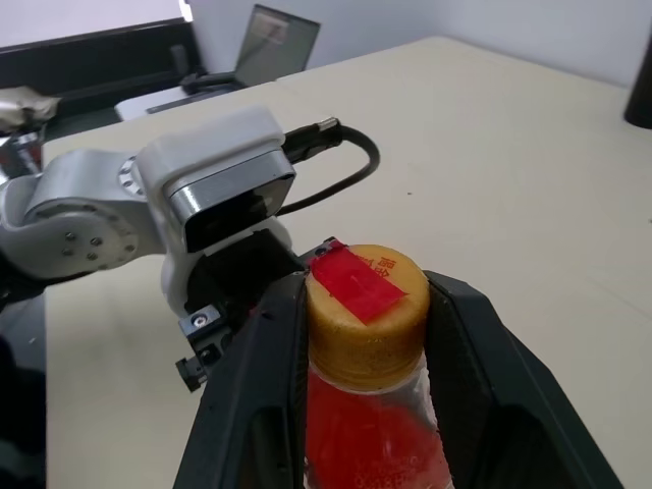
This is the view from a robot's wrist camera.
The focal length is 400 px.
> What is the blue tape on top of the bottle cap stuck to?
The tape is red, not blue, and it is stuck to the top of the yellow-orange cap.
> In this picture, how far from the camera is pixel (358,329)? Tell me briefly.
It's about 3 in away.
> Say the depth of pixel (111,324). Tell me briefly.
The camera is 13 in from pixel (111,324).
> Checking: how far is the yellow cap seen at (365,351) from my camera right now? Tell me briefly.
Its depth is about 3 in.
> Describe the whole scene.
A black gripper holds a bottle with a yellow-orange cap and a red body above a pale tabletop. Another robot arm, white and silver with a black cable, reaches in from the left. An open laptop sits in the background near a light-coloured wall.
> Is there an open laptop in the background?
Yes, there is.
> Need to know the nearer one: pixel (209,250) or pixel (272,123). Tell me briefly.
That would be pixel (272,123).
